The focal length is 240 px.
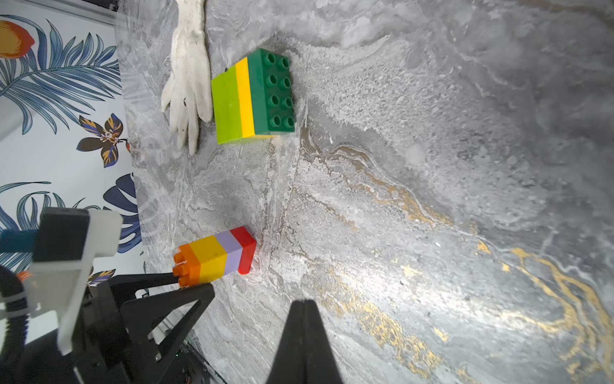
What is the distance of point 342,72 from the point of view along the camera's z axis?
0.18m

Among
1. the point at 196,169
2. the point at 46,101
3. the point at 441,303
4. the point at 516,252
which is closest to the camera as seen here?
the point at 516,252

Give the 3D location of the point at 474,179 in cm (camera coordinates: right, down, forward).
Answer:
(9.5, -0.7, 13.3)

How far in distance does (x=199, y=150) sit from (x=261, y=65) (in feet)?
0.68

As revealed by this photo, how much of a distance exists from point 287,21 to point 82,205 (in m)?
0.72

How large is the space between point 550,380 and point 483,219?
79 millimetres

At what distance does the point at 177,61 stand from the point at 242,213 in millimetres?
234

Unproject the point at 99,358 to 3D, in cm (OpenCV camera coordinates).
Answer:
(-15.6, 11.7, 18.1)

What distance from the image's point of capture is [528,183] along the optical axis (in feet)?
0.39

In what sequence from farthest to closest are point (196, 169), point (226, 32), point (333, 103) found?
point (196, 169) → point (226, 32) → point (333, 103)

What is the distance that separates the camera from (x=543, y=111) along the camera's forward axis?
0.11 m

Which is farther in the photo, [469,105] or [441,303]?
[441,303]

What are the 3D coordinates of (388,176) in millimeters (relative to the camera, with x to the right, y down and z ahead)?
(57, -11, 165)

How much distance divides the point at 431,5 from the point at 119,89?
808 millimetres

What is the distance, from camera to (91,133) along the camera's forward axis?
2.018 feet

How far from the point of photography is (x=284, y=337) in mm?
75

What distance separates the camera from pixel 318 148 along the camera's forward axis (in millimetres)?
202

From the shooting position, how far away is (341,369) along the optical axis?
219mm

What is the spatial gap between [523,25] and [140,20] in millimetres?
609

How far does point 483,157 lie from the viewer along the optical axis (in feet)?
0.42

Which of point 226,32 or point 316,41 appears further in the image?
point 226,32

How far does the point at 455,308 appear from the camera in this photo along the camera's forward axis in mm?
149

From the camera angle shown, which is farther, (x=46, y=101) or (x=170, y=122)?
(x=46, y=101)
